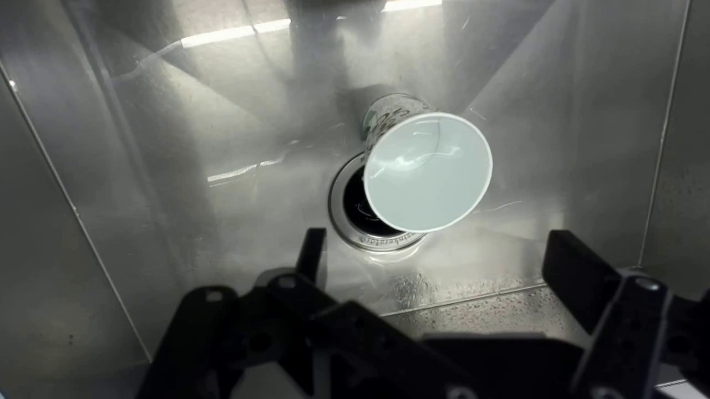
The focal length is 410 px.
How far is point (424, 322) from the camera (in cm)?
45.1
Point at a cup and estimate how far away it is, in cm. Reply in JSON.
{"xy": [427, 155], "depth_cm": 27.9}
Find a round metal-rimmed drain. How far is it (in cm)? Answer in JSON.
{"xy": [361, 228], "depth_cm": 41.1}
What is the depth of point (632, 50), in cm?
36.4
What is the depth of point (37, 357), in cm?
29.1
